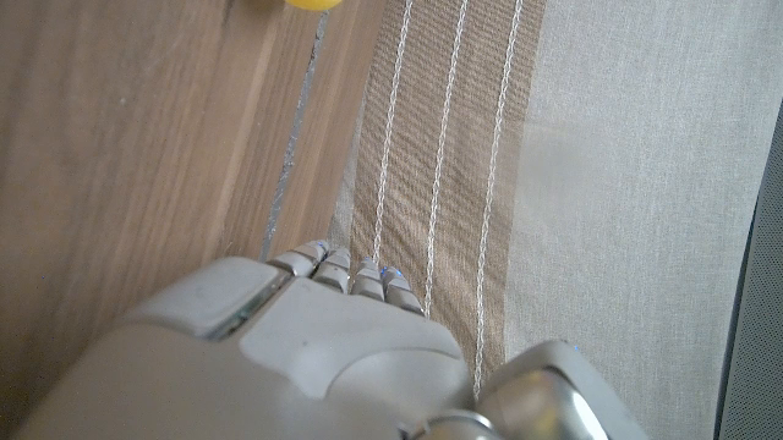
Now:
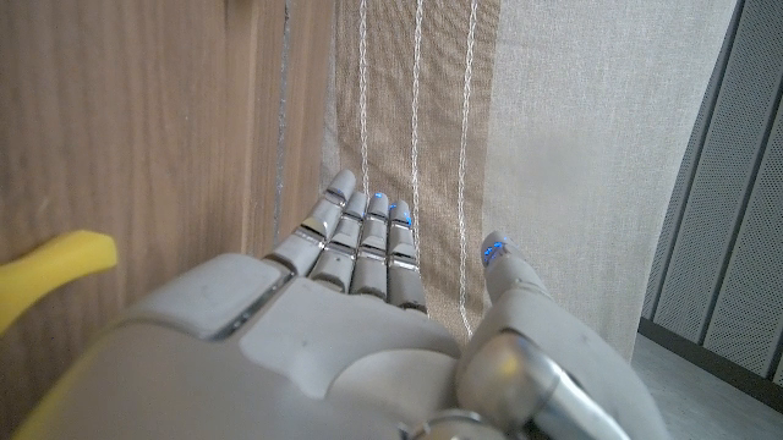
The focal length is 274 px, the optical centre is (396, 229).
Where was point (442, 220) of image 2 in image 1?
[457, 296]
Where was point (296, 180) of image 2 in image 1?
[296, 228]
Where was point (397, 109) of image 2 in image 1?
[418, 172]
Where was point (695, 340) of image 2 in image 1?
out of view
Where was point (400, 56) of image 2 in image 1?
[427, 123]
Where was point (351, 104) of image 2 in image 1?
[373, 163]
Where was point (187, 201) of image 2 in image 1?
[94, 215]
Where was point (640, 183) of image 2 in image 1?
[693, 285]
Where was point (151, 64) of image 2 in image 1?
out of view
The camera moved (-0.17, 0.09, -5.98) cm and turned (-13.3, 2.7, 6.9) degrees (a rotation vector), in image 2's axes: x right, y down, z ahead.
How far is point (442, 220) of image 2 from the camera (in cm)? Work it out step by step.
In image 1: (457, 296)
Lens distortion: small
Without the rotation = (457, 296) rotated by (13.3, -2.7, -6.9) degrees = (446, 224)
Disparity in x = 446 - 442 = 4 px, too small to triangulate
Estimated depth: about 58.6 cm
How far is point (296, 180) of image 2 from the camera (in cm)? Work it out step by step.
In image 1: (296, 228)
Lens distortion: small
Without the rotation = (296, 228) rotated by (13.3, -2.7, -6.9) degrees = (275, 176)
Disparity in x = 275 - 296 = -21 px
Pixels from centre = 275 - 396 = -121 px
Depth = (focal length * move right - pixels from centre * move ahead) / disparity = (274 * (-0.17) - (-121) * (-5.98)) / (-21) = (-46.58 - 723.58) / (-21) = -770.16 / (-21) = 36.7 cm
